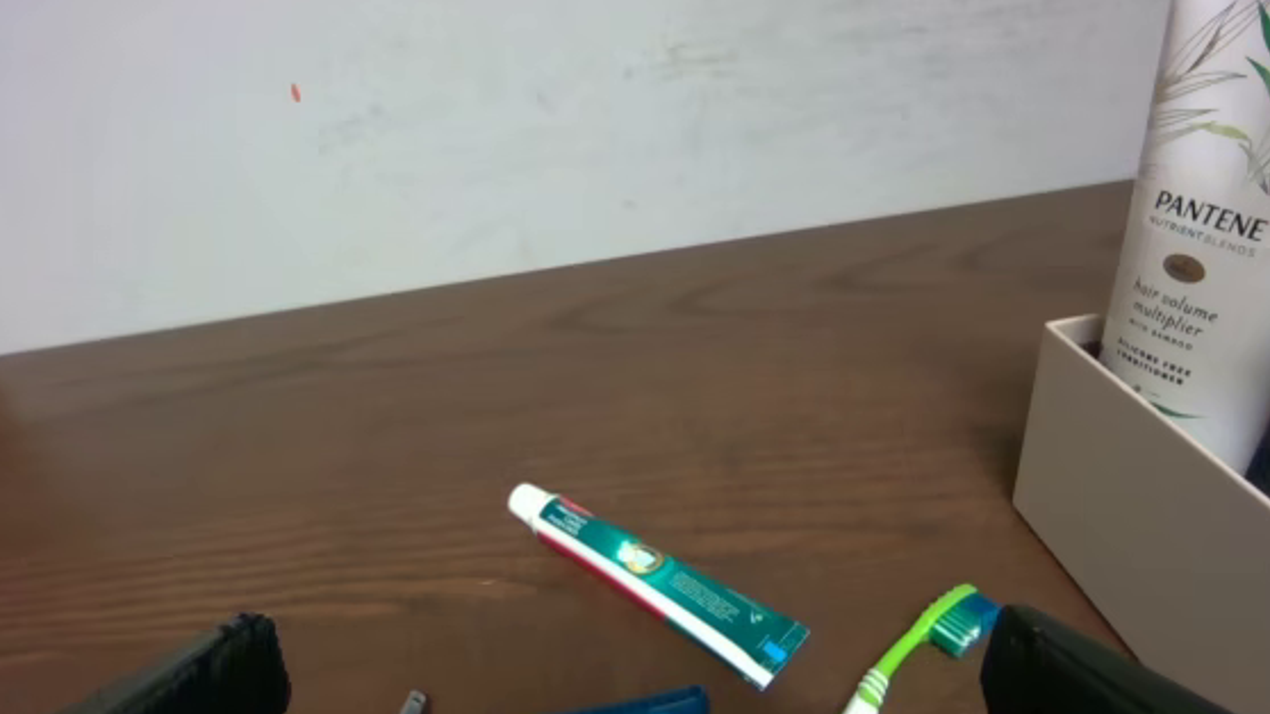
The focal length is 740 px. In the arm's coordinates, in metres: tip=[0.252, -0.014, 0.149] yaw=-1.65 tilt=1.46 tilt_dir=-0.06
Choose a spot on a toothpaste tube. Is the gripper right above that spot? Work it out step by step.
Toothpaste tube: pixel (749, 635)
Where the gripper would land: below the image
Offset right in the image ≈ 0.030 m
Offset up in the image ≈ 0.122 m
Image right, in the arm's axes = (cos(yaw), sin(yaw)) = (cos(-1.65), sin(-1.65)) = (-0.079, -0.997)
Image up, in the arm's axes = (-sin(yaw), cos(yaw)) = (0.997, -0.079)
Move = offset right * image right + offset up * image up = 0.030 * (-0.079, -0.997) + 0.122 * (0.997, -0.079) = (0.119, -0.040) m
Goal = tip + move = (0.252, -0.014) + (0.119, -0.040) = (0.371, -0.054) m
Distance to move = sqrt(0.119^2 + (-0.040)^2) = 0.126 m
Lined up (within 0.02 m)? 0.126 >= 0.02, so no
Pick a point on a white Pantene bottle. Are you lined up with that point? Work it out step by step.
White Pantene bottle: pixel (1230, 258)
Where the gripper would land: below the image
Offset right in the image ≈ 0.173 m
Offset up in the image ≈ 0.135 m
Image right, in the arm's axes = (cos(yaw), sin(yaw)) = (cos(-1.65), sin(-1.65)) = (-0.079, -0.997)
Image up, in the arm's axes = (-sin(yaw), cos(yaw)) = (0.997, -0.079)
Move = offset right * image right + offset up * image up = 0.173 * (-0.079, -0.997) + 0.135 * (0.997, -0.079) = (0.121, -0.183) m
Goal = tip + move = (0.252, -0.014) + (0.121, -0.183) = (0.373, -0.197) m
Distance to move = sqrt(0.121^2 + (-0.183)^2) = 0.219 m
Lined up (within 0.02 m)? 0.219 >= 0.02, so no
